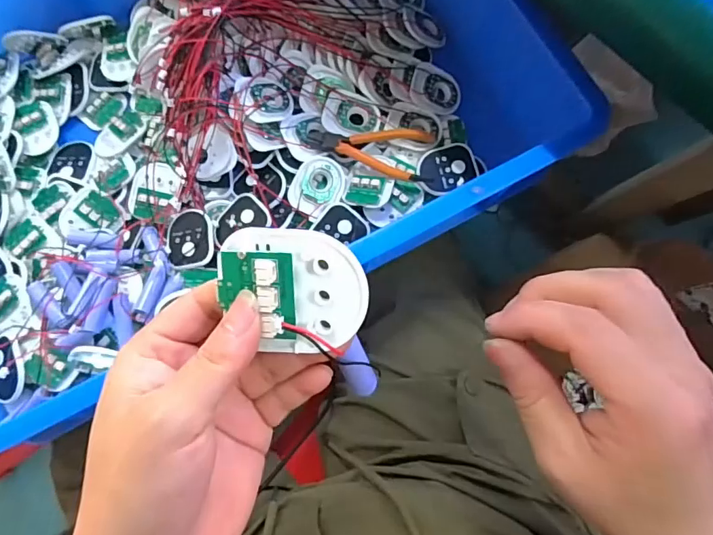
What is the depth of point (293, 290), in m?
0.178
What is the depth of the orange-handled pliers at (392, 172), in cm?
47.8
